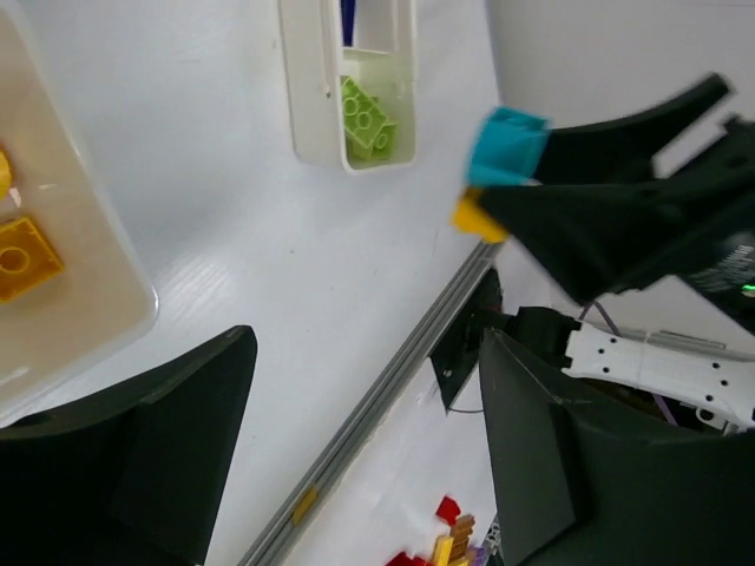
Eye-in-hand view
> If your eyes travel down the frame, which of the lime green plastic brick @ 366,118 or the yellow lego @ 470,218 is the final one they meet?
the yellow lego
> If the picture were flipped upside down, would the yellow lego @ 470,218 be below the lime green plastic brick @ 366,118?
no
